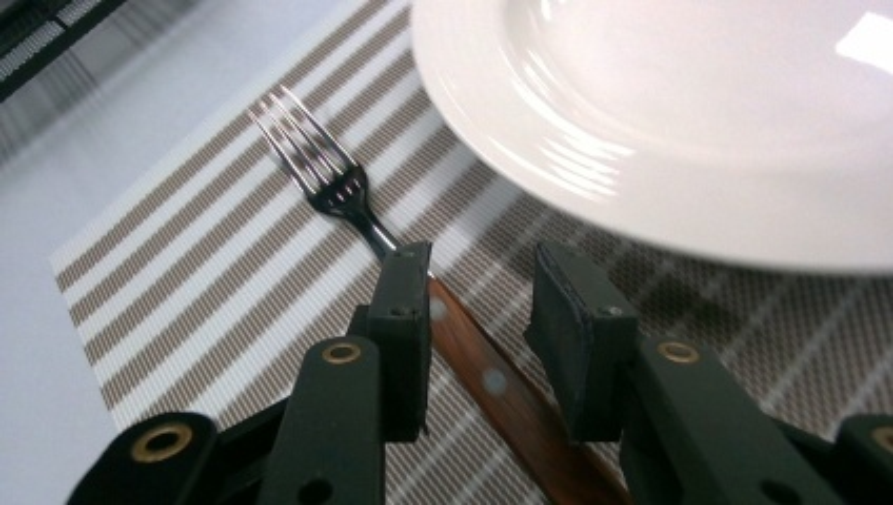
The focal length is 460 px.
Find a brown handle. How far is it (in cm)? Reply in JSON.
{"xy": [576, 478], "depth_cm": 8.5}
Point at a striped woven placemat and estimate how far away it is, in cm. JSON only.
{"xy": [211, 278], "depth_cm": 17.6}
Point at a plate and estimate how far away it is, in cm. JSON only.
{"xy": [687, 118], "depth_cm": 14.2}
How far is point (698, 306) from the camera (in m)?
0.12
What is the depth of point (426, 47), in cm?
14.6
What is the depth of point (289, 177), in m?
0.19
